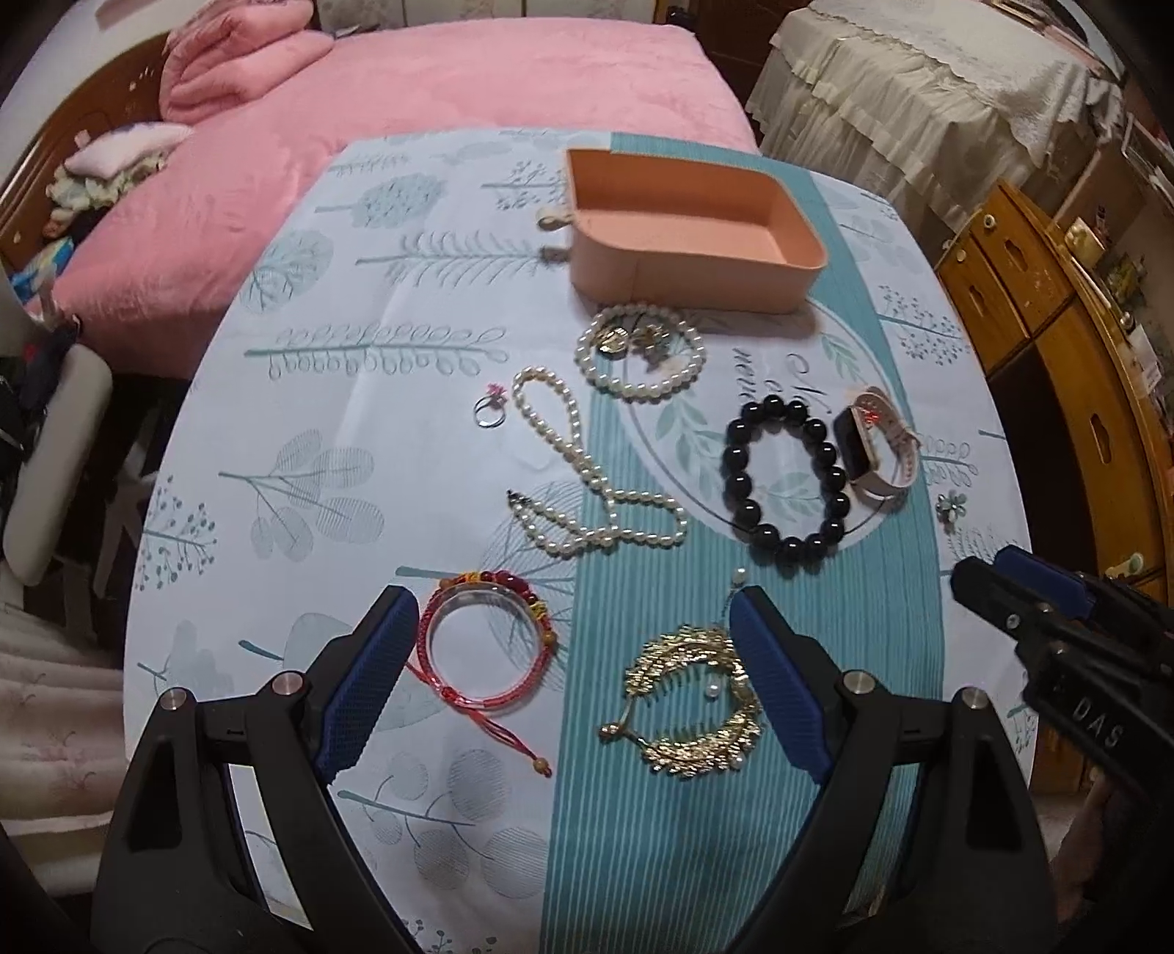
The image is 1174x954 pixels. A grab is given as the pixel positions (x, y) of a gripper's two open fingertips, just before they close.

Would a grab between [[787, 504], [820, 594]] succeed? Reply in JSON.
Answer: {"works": true}

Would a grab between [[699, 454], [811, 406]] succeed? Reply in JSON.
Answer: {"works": true}

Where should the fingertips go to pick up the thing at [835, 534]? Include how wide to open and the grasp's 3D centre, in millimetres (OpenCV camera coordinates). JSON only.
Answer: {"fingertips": [[713, 503], [852, 518]], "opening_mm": 88, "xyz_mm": [114, 26, 222]}

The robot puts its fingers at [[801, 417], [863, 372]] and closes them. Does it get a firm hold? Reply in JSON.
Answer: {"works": false, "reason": "slips"}

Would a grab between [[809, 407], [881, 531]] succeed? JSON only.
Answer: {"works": false, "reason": "slips"}

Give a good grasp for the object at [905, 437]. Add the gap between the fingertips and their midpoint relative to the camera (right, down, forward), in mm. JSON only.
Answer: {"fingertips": [[836, 392], [909, 504]], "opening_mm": 87, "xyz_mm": [187, -10, 239]}

